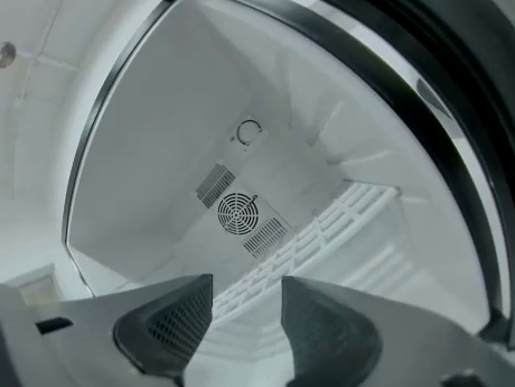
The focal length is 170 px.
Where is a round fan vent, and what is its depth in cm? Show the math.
Pixel: (236, 209)
Edge pixels: (238, 193), (238, 235)
Size in pixels = 235 - 193 = 42 px
Physical size ≈ 8.3 cm
Distance from the camera = focal length × physical size / size in pixels = 170 × 8.3 / 42 = 33.6 cm
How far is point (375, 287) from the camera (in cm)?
21.7
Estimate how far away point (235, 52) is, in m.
0.133
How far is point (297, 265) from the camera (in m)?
0.148
